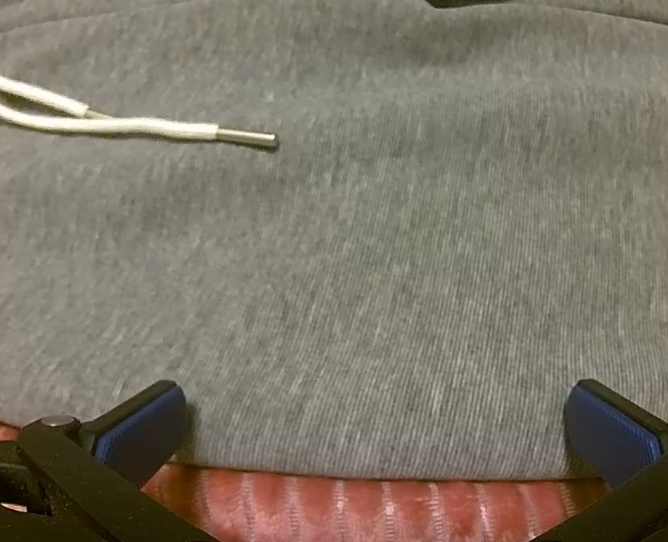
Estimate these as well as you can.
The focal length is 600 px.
> Where in the image do you see a white drawstring, and how far from the camera (in cm)? Write missing for anything that's not in the picture.
(x=52, y=111), 26 cm
> Pixel (x=92, y=56) is how far from the camera in cm? No need to be exact.
I'd estimate 27 cm.
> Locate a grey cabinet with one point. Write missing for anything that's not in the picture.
missing
> How far into the scene is pixel (x=612, y=307), counting from the camera in cm? No need to be exact.
Its depth is about 19 cm.
